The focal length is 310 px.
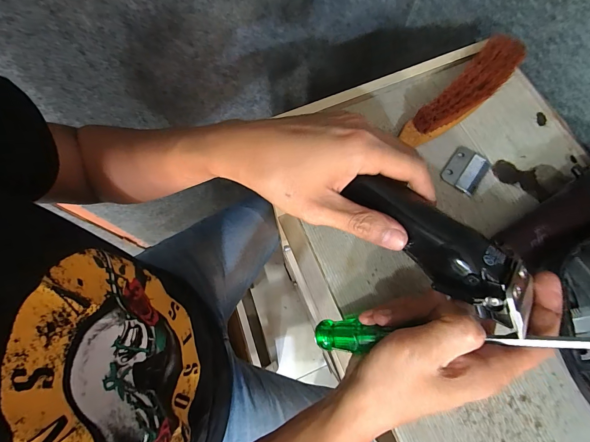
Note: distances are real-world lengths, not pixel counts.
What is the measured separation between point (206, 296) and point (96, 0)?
0.46m

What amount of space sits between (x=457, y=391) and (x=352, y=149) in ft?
0.54

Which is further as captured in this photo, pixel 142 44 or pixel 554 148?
pixel 142 44

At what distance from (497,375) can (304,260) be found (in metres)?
0.40

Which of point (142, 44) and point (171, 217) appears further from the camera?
point (171, 217)

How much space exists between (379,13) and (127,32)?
43.4 cm

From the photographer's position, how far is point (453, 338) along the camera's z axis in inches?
7.18

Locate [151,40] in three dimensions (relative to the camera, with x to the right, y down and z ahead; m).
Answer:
(-0.206, -0.258, 0.439)

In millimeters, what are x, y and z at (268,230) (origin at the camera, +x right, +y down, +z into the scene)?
(-60, 22, 696)

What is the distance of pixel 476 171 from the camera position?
1.060ft

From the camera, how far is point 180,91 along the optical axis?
1.761 ft

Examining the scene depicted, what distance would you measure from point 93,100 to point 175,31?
17.0 cm

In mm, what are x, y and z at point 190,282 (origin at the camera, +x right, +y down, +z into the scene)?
(-189, 110, 559)

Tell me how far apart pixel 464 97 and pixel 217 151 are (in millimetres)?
249

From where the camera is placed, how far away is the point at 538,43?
1.182 ft

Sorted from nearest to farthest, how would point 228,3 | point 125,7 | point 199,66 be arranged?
point 125,7
point 228,3
point 199,66

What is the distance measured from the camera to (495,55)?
322mm

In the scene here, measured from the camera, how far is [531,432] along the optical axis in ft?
0.84

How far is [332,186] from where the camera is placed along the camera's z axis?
22.3cm

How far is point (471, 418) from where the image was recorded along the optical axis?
0.851ft

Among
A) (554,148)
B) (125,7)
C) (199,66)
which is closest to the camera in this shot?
(554,148)

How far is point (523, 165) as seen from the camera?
0.33 m

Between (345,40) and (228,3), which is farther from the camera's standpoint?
(345,40)
